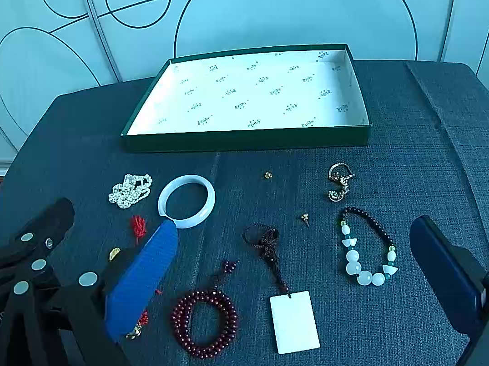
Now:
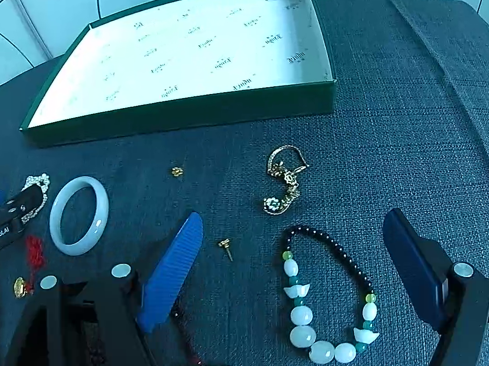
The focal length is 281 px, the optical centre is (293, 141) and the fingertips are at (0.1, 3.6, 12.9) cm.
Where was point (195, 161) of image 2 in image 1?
[276, 170]
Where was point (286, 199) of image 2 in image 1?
[342, 192]
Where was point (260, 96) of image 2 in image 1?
[321, 132]
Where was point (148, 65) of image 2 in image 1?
[230, 101]
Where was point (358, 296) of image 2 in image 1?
[384, 247]
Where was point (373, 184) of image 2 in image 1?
[392, 187]
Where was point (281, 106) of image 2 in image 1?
[334, 139]
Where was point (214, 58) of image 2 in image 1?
[283, 103]
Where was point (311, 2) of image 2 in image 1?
[351, 66]
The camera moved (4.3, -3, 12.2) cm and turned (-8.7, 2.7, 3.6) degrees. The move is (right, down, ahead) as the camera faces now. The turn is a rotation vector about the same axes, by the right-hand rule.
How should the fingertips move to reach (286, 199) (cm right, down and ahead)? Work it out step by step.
In image 1: (342, 192)
Lens distortion: small
With the camera's turn undone = (342, 192) rotated by (8.7, -2.7, -3.6) degrees = (330, 146)
Disparity in y = 146 - 199 = -53 px
Pixels from centre = 146 - 141 = 5 px
Depth = (focal length × move down - pixels from centre × move ahead) / disparity = (281 × (-3) - 5 × 12.2) / (-53) = (-843 - 61) / (-53) = -904 / (-53) = 17.1 cm
Right of the camera = (x - centre x) × depth / focal length = (286 - 293) × 17.1 / 281 = -0.4 cm
Down from the camera = (y - centre y) × depth / focal length = (199 - 141) × 17.1 / 281 = 3.5 cm
Offset = (right, down, depth) - fingertips = (-0.4, 3.5, 17.1) - (0.1, 3.6, 12.9) = (-0.5, -0.1, 4.2) cm
Between the fingers? no
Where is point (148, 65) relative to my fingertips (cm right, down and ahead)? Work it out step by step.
In image 1: (230, 101)
Lens distortion: too large to triangulate
Depth ≈ 27.6 cm
Right of the camera ≈ -16.4 cm
Down from the camera ≈ -8.6 cm
Offset = (right, down, depth) - fingertips = (-16.4, -8.6, 27.6) - (0.1, 3.6, 12.9) = (-16.5, -12.2, 14.7) cm
Between the fingers? no
